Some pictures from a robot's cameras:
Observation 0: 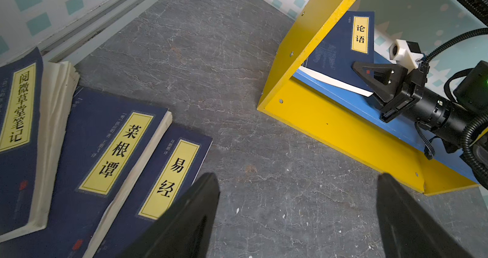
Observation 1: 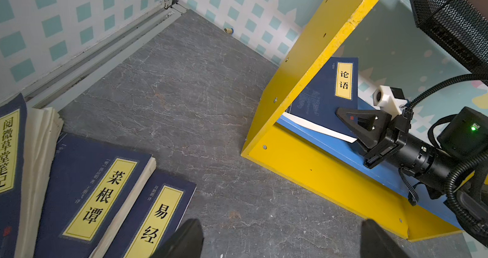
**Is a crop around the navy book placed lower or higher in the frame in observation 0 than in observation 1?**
Higher

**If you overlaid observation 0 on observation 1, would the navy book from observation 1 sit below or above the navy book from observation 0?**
Below

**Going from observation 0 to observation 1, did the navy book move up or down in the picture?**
Down

